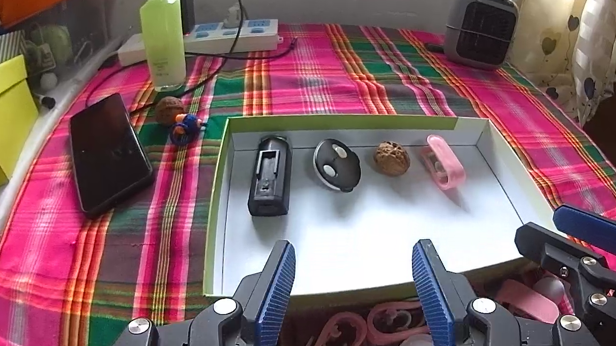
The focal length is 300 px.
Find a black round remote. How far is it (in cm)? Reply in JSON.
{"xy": [336, 164], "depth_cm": 22.4}
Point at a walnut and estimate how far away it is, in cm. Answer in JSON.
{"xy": [391, 158], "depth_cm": 23.5}
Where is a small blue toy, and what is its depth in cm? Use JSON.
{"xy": [184, 127], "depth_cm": 23.5}
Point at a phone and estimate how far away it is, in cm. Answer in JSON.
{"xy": [107, 151], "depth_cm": 20.9}
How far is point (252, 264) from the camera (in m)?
0.177
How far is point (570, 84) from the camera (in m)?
0.629
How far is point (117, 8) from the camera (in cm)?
40.2
